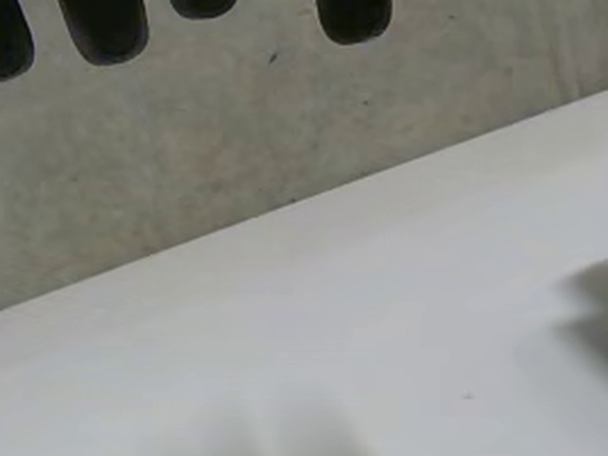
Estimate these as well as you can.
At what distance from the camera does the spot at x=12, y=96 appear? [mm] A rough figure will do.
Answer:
600 mm.
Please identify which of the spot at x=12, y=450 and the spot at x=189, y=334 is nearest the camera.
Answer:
The spot at x=12, y=450.
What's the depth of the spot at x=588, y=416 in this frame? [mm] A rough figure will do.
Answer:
292 mm.
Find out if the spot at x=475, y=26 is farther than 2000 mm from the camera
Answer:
No.
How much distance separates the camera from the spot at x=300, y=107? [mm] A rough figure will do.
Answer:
632 mm.
